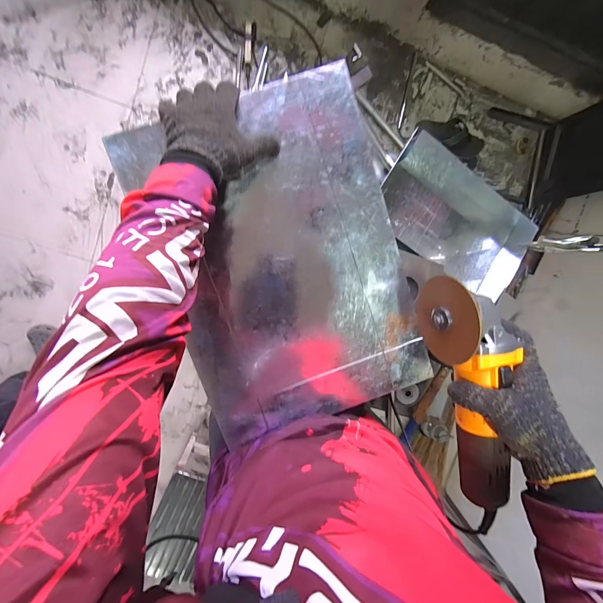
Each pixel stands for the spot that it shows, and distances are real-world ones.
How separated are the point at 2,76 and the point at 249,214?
4.033 ft

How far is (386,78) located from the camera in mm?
1176

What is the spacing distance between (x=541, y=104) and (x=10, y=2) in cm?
195.0

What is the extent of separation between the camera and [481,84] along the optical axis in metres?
1.222

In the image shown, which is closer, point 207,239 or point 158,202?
point 158,202

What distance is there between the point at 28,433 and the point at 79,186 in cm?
124.6

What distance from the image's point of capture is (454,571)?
0.692ft

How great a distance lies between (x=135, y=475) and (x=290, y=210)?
1.204 ft

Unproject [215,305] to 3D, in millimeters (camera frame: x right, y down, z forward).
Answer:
(-131, 6, 451)

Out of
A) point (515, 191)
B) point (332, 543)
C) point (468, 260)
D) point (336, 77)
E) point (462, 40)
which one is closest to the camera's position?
point (332, 543)

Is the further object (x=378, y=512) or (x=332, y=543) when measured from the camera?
(x=378, y=512)

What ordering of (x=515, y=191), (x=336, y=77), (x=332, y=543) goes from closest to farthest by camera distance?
(x=332, y=543) < (x=336, y=77) < (x=515, y=191)

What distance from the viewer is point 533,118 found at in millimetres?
1287

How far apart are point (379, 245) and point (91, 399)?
40.4 centimetres

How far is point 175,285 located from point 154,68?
121.9 cm

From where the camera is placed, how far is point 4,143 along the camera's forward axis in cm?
103.0

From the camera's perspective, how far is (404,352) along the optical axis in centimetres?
49.0

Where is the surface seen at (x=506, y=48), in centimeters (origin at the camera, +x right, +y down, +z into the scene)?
(74.0, -91.3, 106.8)

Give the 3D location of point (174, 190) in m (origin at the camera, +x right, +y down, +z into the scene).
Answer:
(-0.128, -0.111, 0.296)

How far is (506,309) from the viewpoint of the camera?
1.385 m

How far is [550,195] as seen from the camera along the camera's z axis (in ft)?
4.037

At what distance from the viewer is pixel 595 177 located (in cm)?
108.1

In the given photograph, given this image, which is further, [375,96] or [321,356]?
[375,96]
